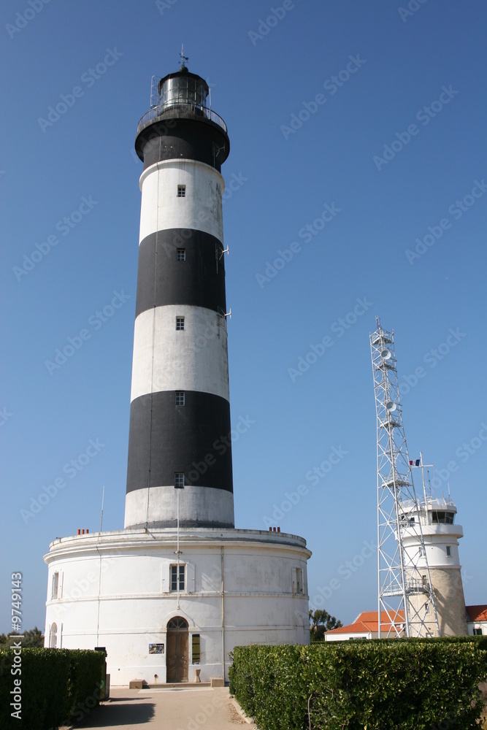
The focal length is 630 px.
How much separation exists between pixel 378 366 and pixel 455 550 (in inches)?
547

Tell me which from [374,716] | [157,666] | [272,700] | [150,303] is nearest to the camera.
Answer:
[374,716]

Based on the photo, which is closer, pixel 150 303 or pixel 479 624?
pixel 150 303

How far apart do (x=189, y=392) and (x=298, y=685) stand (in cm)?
1478

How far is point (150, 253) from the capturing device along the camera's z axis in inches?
1041

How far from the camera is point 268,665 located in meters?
12.2

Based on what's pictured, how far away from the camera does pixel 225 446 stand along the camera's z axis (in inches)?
968

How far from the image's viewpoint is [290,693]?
10680 mm

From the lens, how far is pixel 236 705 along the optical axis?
15.7 meters

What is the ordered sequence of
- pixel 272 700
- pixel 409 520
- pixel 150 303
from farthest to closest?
pixel 409 520
pixel 150 303
pixel 272 700

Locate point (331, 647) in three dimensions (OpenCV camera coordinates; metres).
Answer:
(1.38, 4.45, 9.90)

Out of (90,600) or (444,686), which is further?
(90,600)

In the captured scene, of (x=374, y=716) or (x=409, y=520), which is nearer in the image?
(x=374, y=716)

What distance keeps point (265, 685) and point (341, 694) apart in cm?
330

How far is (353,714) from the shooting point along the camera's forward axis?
9.38 m

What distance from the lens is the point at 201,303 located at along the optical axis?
25625mm

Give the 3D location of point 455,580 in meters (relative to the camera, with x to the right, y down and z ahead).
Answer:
(14.24, 14.51, 42.22)

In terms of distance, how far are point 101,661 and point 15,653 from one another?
8.03 m

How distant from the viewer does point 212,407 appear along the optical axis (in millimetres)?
24438

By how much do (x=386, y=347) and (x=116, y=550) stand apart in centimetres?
2587

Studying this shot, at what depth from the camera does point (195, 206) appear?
2677 centimetres

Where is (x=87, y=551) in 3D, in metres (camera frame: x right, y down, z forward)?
(-5.53, 6.60, 22.20)

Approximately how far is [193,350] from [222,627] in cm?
1015
